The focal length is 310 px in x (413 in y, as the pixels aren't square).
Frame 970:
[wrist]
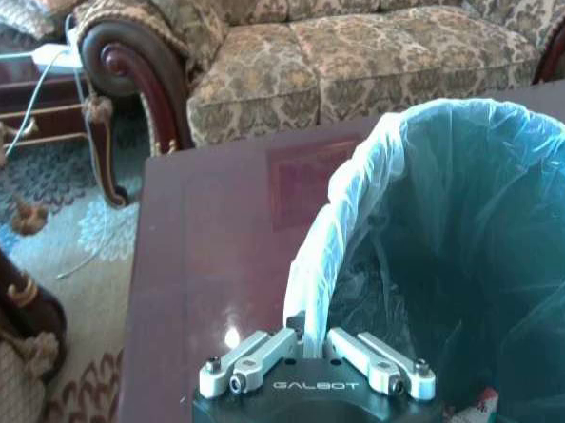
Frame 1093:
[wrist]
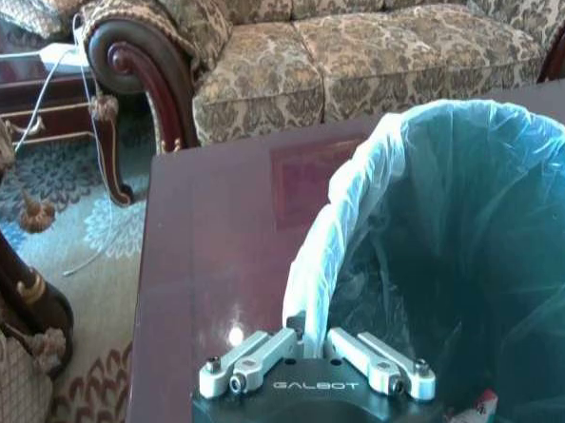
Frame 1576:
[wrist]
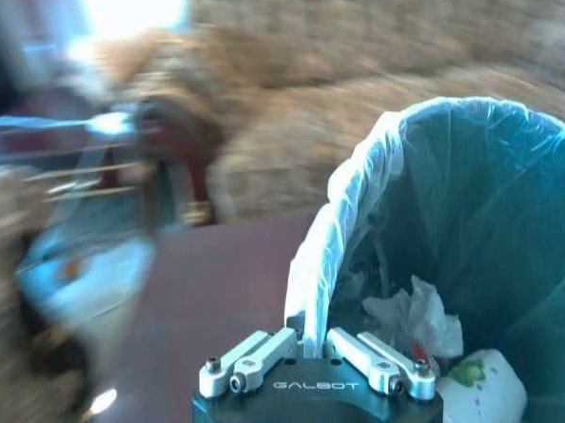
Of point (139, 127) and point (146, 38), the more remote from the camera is point (146, 38).
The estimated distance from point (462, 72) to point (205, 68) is 130.6 cm.
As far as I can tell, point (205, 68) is 128.1 cm from the camera.
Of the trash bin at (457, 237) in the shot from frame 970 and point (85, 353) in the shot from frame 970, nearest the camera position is the trash bin at (457, 237) in the shot from frame 970.
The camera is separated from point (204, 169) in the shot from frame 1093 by 81.0 cm.
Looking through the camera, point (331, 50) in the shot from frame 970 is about 136.7 cm away.
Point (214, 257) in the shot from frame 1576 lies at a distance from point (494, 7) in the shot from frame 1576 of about 163.5 cm.
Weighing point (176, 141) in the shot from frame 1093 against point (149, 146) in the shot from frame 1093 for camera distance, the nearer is point (176, 141) in the shot from frame 1093.
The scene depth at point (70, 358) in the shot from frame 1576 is 94.2 cm.
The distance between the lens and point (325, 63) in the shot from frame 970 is 131.2 cm.
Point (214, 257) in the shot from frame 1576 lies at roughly 83.0 cm from the camera.
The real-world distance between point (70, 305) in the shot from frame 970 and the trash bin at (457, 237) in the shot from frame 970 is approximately 137.4 cm.
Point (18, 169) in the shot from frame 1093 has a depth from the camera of 165.8 cm.
